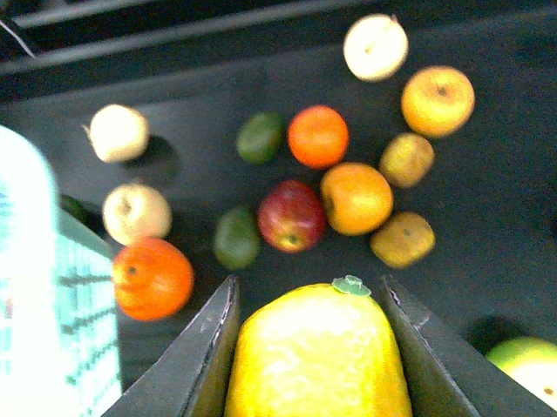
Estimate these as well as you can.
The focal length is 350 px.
Tell me how far into the scene the spot at pixel <433, 319> sits, measured from the camera.
1: 14 centimetres
2: 8 centimetres
2
What's the spatial distance between the lemon located at <317, 356> and the shelf tray located at <505, 234>?
1: 46 centimetres
2: 33 centimetres
1
how far is it the spot at pixel <261, 355> to the spot at pixel <433, 319>
1: 2 centimetres
2: 7 centimetres
3: 4 centimetres
3
Tell me if the spot at pixel <278, 339> is beyond 4 centimetres from the camera.
1: No
2: Yes
2
quick q: the lemon located at <317, 356> under 18 centimetres from the cam?
1: No
2: Yes
2
